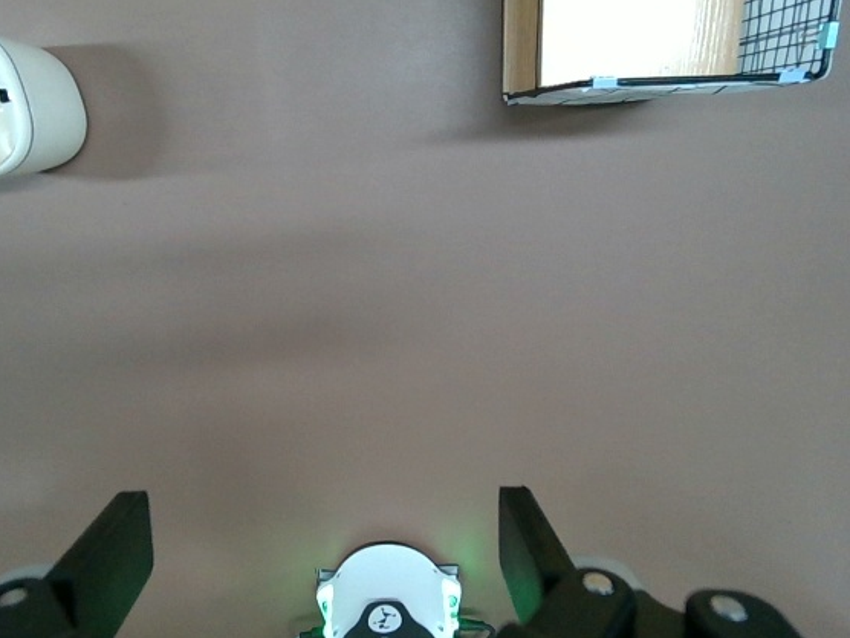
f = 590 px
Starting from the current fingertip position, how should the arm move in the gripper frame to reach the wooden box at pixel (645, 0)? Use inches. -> Roughly 8.6 inches right, 8.9 inches up and 12.6 inches forward.
